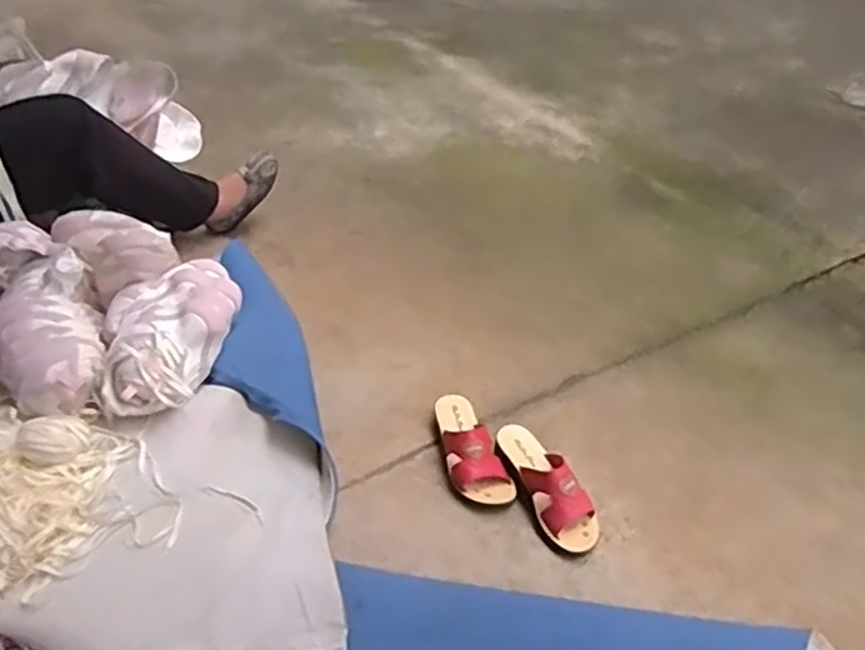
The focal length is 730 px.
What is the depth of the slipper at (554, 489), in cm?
111.5
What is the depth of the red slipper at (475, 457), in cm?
117.8
